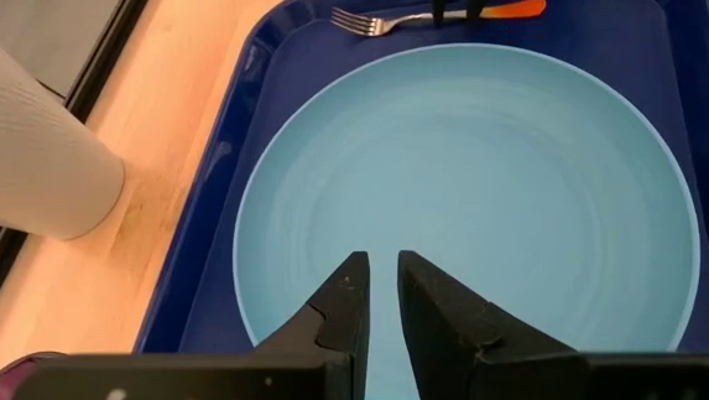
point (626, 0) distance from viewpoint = 293 millimetres
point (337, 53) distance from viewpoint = 355 millimetres
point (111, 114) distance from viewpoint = 412 millimetres
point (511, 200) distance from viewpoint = 247 millimetres
